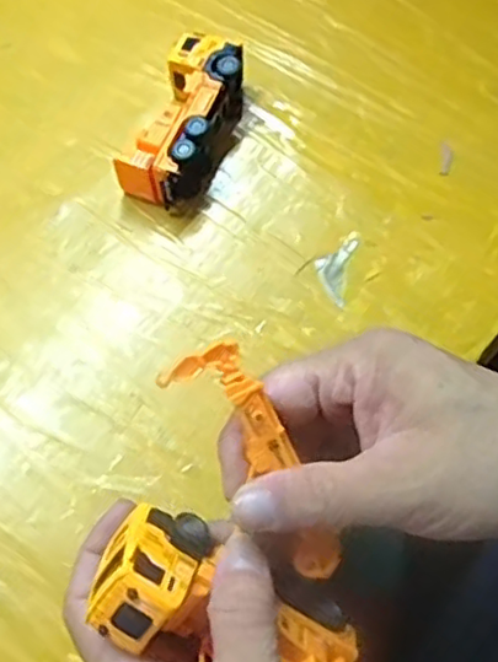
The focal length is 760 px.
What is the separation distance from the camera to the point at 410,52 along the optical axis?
1.626ft

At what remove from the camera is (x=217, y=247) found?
16.82 inches

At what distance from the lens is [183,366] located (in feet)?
0.87

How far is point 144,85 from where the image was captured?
0.48 meters

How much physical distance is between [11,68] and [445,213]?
0.939ft

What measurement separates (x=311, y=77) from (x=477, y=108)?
0.10m

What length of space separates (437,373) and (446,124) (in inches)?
9.86

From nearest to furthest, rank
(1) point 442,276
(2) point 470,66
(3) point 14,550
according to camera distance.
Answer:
1. (3) point 14,550
2. (1) point 442,276
3. (2) point 470,66

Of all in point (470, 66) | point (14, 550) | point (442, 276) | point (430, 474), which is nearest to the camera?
point (430, 474)

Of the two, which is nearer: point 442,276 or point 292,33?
point 442,276

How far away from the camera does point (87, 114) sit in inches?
18.42

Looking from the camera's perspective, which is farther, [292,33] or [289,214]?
[292,33]

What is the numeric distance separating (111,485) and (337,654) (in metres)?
0.15

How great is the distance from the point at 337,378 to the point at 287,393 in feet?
0.06

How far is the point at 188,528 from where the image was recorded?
28.0 centimetres

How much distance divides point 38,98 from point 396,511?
0.35 m

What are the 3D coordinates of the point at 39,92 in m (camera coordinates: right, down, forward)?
(-0.132, -0.151, 0.476)

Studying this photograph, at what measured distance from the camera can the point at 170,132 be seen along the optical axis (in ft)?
1.39

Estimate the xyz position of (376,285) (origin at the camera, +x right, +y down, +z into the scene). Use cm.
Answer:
(7.0, -2.5, 42.3)

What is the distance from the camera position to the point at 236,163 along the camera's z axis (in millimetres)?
455

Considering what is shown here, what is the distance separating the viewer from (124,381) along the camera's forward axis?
0.40 m

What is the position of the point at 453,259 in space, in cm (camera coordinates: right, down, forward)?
(11.2, -3.9, 42.9)

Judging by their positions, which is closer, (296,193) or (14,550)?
(14,550)
